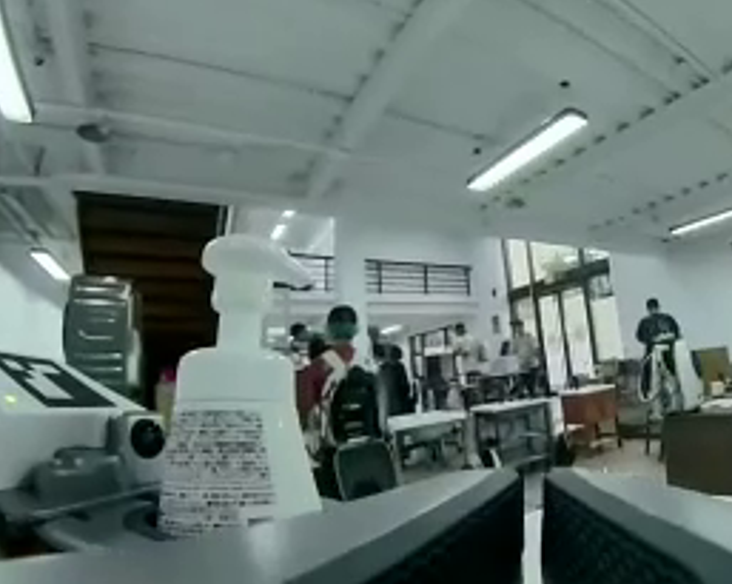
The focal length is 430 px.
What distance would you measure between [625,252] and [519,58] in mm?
2941

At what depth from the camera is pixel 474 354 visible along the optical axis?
457.5 cm

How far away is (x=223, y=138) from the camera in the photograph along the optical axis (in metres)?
3.24

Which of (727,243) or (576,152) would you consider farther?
(727,243)

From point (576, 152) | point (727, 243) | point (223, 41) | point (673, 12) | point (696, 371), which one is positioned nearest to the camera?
point (673, 12)

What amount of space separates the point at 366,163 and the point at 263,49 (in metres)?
1.45

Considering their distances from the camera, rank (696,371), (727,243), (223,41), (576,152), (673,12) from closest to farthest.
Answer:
(673,12), (696,371), (223,41), (576,152), (727,243)

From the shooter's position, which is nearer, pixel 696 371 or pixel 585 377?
pixel 696 371

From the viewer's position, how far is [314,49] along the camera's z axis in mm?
2287

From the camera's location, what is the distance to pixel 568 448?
399.9 centimetres

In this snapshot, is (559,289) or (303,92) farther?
(559,289)

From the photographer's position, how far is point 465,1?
5.313 feet

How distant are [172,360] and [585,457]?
434.2 cm

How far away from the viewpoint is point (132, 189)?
3.44m

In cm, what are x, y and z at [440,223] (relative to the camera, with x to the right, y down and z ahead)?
(69.4, -66.1, 414.1)

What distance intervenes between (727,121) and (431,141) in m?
2.44

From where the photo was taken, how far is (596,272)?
433.0 centimetres

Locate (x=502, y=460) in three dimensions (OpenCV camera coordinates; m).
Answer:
(1.200, 1.615, 3.826)

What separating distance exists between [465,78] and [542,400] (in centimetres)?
316.5

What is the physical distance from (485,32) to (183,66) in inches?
68.92

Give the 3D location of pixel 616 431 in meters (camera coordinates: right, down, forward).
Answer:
(2.881, 1.777, 4.473)

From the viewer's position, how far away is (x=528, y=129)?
292.2cm

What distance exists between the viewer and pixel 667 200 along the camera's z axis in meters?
3.90
